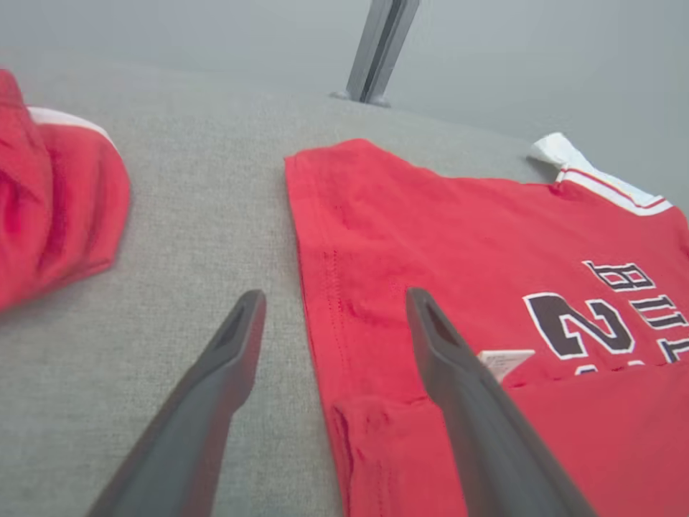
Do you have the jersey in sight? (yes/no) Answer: yes
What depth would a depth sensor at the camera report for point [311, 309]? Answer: 17.4cm
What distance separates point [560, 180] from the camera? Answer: 31.2cm
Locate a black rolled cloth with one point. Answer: I don't see any black rolled cloth in this image.
